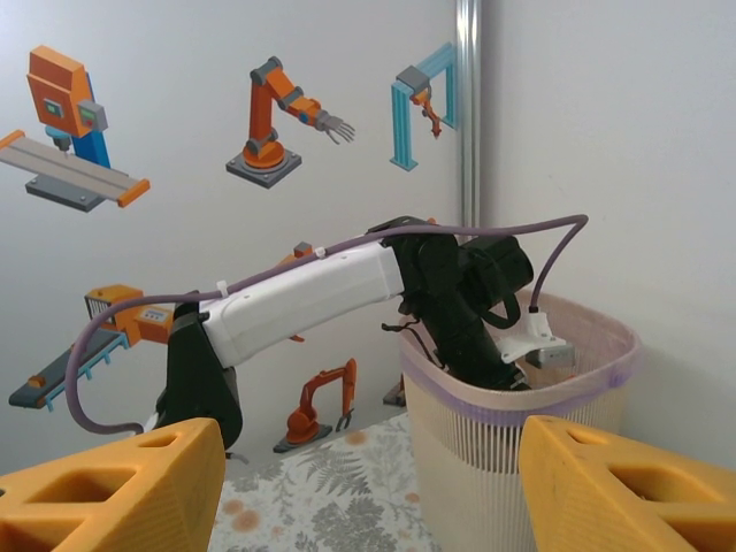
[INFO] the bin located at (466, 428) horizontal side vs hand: right
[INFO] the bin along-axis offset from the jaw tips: 26 cm
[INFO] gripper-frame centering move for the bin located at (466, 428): right 10 cm; down 26 cm
